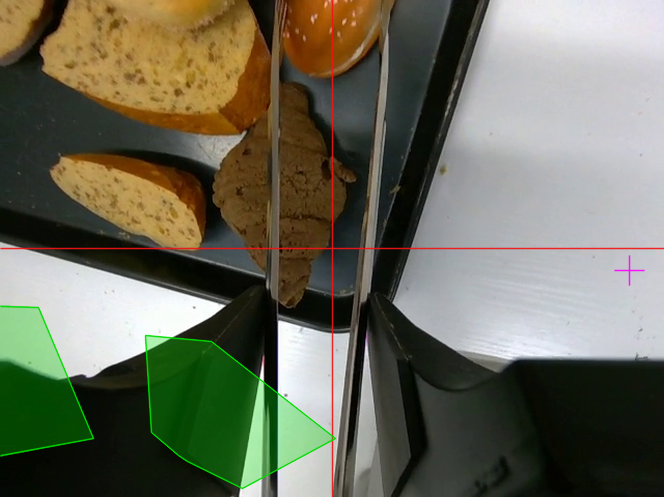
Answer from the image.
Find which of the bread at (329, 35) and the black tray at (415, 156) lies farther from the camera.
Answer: the black tray
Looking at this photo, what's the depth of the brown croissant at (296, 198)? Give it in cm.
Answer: 21.2 cm
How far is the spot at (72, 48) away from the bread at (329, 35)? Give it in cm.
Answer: 13.4 cm
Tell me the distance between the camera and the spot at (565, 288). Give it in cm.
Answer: 26.4 cm
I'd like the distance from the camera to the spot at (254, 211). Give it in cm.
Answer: 20.6 cm
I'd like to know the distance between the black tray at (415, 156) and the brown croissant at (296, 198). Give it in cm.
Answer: 8.3 cm
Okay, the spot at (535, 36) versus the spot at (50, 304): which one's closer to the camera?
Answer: the spot at (535, 36)
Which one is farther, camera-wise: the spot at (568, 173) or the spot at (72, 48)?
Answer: the spot at (568, 173)
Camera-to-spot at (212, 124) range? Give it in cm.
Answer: 21.6 cm
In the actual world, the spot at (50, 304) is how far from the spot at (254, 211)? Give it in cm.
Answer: 21.4 cm
